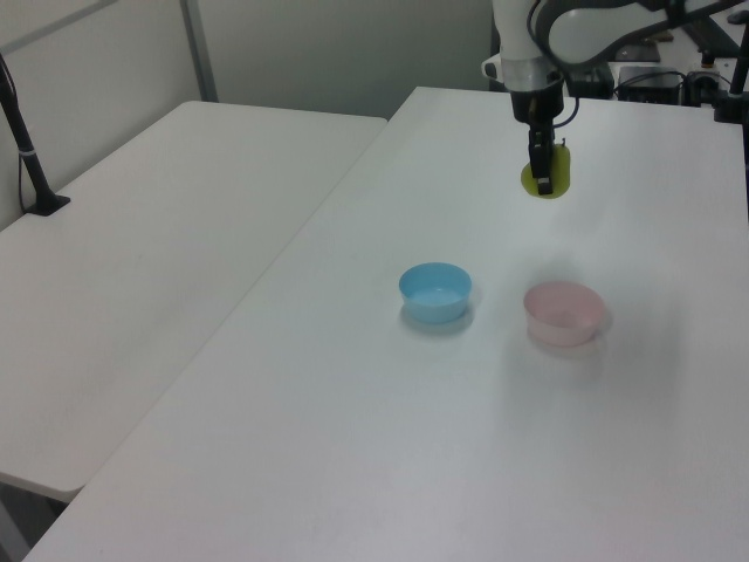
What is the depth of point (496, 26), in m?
0.994
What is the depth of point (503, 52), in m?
1.011
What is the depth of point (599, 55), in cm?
87.5
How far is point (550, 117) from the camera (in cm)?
105.0
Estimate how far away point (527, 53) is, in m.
0.987
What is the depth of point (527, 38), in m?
0.975
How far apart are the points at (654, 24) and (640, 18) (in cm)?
1.8
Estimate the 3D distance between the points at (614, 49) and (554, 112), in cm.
18.3
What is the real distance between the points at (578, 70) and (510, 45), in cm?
12.6
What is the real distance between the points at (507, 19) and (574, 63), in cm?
13.5
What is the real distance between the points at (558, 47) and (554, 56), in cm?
1.7
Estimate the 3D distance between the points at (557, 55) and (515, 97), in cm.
16.4
